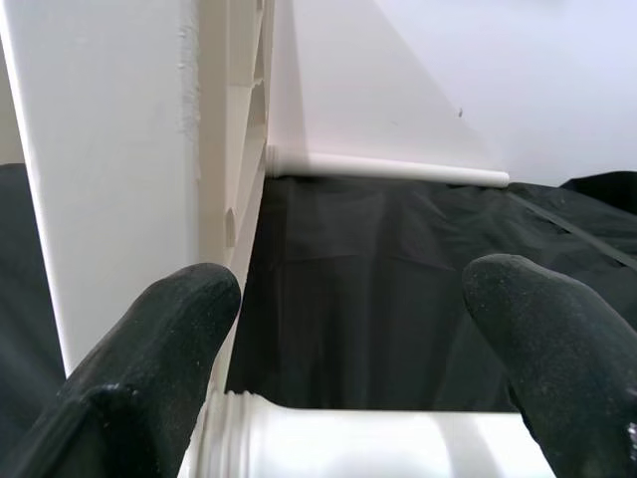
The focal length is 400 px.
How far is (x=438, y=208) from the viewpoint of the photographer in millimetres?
490

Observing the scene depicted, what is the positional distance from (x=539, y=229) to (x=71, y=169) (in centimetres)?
46.7

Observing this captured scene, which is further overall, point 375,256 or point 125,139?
point 375,256

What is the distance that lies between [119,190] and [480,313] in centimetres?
10.1

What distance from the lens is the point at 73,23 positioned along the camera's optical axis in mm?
97

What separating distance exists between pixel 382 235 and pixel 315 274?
0.373 ft

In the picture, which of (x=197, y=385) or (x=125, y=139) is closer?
(x=197, y=385)

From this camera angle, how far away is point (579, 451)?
0.061 meters

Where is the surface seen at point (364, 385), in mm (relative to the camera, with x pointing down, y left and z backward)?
(71, -23, -188)

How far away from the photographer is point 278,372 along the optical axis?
191 mm

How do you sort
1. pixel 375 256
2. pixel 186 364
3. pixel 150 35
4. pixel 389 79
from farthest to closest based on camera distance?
pixel 389 79 → pixel 375 256 → pixel 150 35 → pixel 186 364

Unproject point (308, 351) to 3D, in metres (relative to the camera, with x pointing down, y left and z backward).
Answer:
(0.062, 0.004, -0.212)

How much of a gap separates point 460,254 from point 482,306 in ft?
0.911

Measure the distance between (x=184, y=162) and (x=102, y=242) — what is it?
3.5 centimetres

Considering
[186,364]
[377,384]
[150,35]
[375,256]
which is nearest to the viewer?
[186,364]

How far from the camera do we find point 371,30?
0.575m

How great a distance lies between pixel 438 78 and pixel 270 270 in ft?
1.495

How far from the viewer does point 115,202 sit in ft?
0.382

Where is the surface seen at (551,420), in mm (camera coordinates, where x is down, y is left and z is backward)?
(31, -39, -66)

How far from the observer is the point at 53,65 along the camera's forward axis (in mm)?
100

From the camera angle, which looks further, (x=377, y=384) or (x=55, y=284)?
(x=377, y=384)

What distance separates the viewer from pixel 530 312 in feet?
0.244

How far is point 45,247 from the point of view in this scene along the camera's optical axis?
0.118 meters
